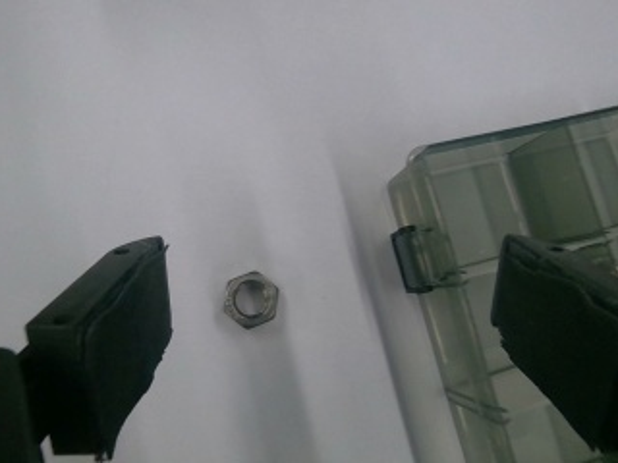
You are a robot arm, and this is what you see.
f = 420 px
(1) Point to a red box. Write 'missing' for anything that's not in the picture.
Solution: missing
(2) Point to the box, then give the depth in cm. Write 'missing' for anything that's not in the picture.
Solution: <551, 193>, 18 centimeters
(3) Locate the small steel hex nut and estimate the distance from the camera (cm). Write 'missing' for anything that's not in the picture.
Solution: <253, 298>, 18 centimeters
